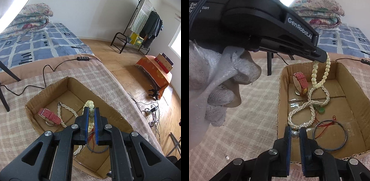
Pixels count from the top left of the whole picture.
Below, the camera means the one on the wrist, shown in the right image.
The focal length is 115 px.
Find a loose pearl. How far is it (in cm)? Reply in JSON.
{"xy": [227, 158], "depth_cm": 20.0}
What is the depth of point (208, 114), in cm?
7.9
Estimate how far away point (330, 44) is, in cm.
59.6
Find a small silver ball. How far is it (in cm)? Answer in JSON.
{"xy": [295, 135], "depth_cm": 22.1}
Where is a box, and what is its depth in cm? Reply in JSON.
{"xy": [351, 91], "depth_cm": 25.0}
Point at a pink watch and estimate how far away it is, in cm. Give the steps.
Position in the image: (301, 82)
Edges: (298, 72), (303, 95)
Apparent size = √((303 - 298)² + (95 - 72)²) = 24 px
Real size ≈ 5.9 cm
Depth = focal length × real size / apparent size = 115 × 5.9 / 24 = 28.3 cm
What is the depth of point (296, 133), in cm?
22.5
